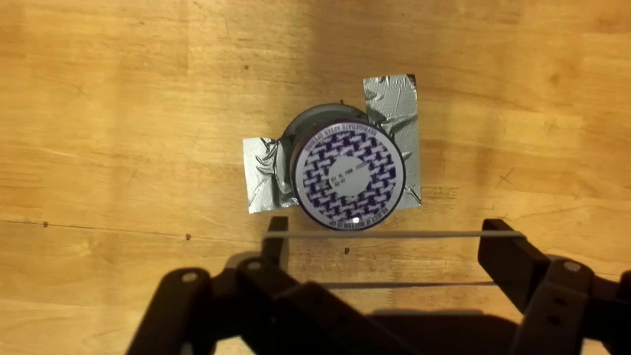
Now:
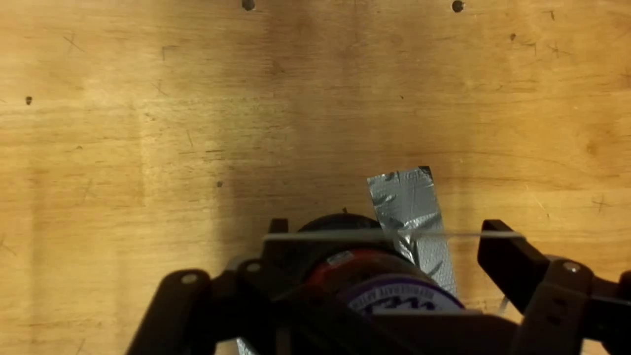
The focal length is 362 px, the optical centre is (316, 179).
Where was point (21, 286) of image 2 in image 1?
[94, 124]
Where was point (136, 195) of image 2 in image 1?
[181, 66]
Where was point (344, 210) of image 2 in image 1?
[341, 101]
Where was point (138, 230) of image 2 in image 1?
[181, 95]
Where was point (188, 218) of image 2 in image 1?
[220, 91]
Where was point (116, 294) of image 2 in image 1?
[162, 140]
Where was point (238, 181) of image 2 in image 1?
[261, 66]
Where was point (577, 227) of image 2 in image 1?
[527, 142]
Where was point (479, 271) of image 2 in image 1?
[440, 166]
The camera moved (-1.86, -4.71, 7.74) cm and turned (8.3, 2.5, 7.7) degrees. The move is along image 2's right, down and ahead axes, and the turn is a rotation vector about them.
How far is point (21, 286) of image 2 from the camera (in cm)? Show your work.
Match in image 1: (94, 124)
Lens distortion: small
Corrected for the turn = (94, 124) rotated by (-8.3, -2.5, -7.7) degrees = (71, 208)
Parallax in y = 208 - 286 = -78 px
Pixels from centre = 208 - 179 = 29 px
Depth = (focal length × move down - pixels from centre × move ahead) / parallax = (362 × (-4.71) - 29 × 7.74) / (-78) = (-1705.02 - 224.46) / (-78) = -1929.48 / (-78) = 24.7 cm
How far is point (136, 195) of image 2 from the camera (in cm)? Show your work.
Match in image 1: (181, 66)
Lens distortion: small
Corrected for the turn = (181, 66) rotated by (-8.3, -2.5, -7.7) degrees = (157, 139)
Parallax in y = 139 - 195 = -56 px
Pixels from centre = 139 - 179 = -40 px
Depth = (focal length × move down - pixels from centre × move ahead) / parallax = (362 × (-4.71) - (-40) × 7.74) / (-56) = (-1705.02 - (-309.6)) / (-56) = -1395.42 / (-56) = 24.9 cm
